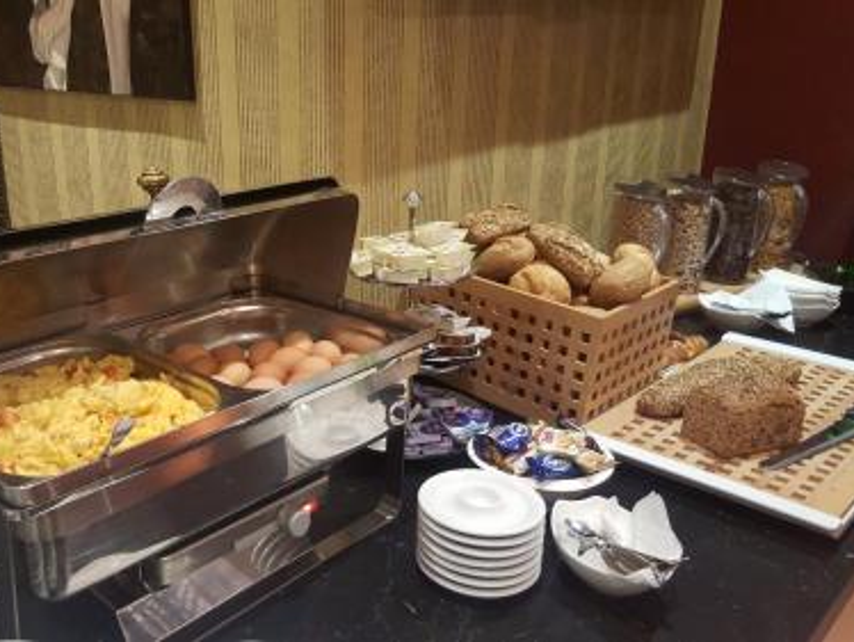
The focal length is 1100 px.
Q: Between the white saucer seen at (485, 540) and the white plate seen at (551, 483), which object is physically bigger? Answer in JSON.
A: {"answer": "white plate"}
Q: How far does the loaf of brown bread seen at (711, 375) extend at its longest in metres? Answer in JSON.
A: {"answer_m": 0.23}
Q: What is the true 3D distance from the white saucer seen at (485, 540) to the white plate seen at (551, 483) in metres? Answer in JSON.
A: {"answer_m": 0.22}
